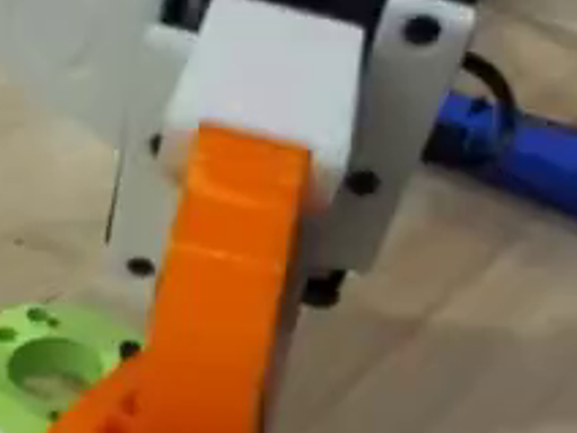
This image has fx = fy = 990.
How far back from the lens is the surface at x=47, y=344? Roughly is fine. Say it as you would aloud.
Forty centimetres
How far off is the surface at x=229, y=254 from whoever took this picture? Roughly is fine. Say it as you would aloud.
Fourteen centimetres
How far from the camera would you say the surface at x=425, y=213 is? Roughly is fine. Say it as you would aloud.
Fifty-eight centimetres
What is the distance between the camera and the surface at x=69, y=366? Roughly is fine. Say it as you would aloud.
Forty-one centimetres
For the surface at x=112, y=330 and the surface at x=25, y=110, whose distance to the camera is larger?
The surface at x=25, y=110
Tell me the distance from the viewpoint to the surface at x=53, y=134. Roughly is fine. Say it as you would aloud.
Fifty-nine centimetres
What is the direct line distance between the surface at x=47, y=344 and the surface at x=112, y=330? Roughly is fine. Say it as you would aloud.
Three centimetres
